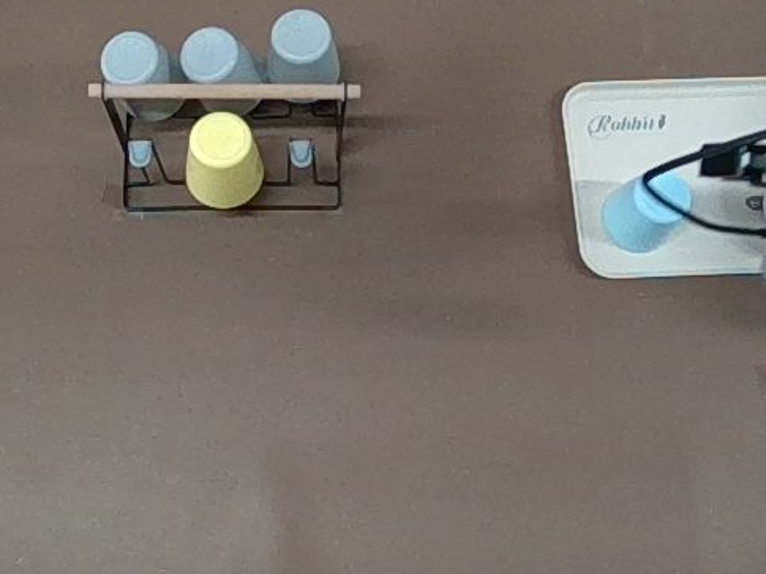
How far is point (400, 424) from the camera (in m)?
1.034
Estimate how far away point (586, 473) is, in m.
1.020
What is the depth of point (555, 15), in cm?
118.4
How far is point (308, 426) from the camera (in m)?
1.033
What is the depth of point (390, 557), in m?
0.995
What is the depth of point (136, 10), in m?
1.187
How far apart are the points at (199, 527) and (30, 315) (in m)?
0.275
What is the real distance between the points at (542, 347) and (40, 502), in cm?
52.8
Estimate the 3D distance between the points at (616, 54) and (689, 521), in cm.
50.0
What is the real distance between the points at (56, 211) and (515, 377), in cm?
51.2
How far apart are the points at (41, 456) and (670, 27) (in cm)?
82.8
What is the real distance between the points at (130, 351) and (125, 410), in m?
0.059
